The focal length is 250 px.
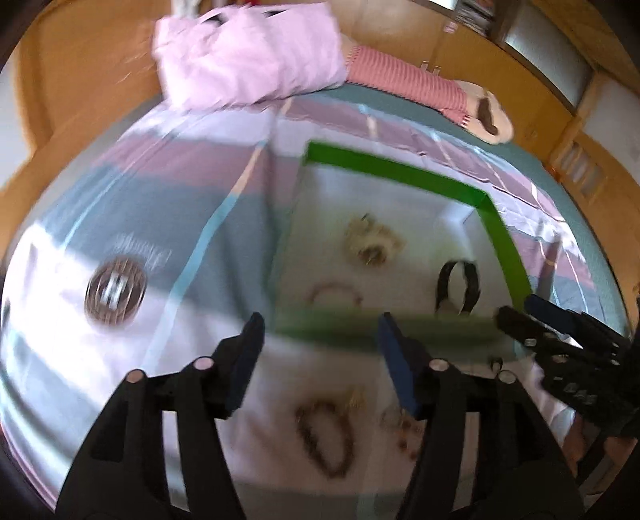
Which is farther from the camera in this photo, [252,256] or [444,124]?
[444,124]

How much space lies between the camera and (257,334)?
10.3cm

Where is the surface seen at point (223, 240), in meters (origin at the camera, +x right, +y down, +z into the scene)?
(-0.103, -0.015, 0.248)

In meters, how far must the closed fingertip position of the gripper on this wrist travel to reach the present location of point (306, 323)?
0.048

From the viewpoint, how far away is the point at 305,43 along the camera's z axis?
47.3cm

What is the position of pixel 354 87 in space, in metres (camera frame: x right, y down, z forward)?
(0.123, -0.596, 0.726)

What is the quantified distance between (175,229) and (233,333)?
13.9cm

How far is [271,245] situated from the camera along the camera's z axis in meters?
0.256

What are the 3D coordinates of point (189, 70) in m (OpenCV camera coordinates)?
(-0.277, -0.391, 0.355)

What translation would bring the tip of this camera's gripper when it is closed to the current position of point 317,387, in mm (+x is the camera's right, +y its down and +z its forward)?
(-2, 75, 51)

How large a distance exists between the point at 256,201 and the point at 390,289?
0.614 ft

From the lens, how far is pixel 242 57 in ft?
1.292

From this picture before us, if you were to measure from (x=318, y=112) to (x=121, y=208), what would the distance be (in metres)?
0.451

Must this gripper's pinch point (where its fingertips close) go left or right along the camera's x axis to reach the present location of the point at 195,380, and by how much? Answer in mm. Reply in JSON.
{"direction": "left", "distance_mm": 40}

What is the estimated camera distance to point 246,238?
0.835 ft

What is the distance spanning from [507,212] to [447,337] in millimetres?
420

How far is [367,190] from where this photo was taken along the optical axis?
31.7 centimetres

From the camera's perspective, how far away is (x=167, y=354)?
6.62 inches

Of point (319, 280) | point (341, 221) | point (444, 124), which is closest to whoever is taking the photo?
point (319, 280)

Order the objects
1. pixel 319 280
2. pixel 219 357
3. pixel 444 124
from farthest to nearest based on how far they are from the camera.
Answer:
pixel 444 124
pixel 319 280
pixel 219 357

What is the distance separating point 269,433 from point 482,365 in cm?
23.5

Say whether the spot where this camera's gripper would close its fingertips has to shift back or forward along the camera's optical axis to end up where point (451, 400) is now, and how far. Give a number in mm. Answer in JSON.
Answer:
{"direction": "back", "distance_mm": 75}

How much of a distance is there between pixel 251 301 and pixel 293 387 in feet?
0.279

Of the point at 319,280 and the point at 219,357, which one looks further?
the point at 319,280

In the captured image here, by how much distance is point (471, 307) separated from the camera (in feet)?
0.688

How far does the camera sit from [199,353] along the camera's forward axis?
17.6 centimetres

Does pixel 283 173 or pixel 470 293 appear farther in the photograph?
pixel 283 173
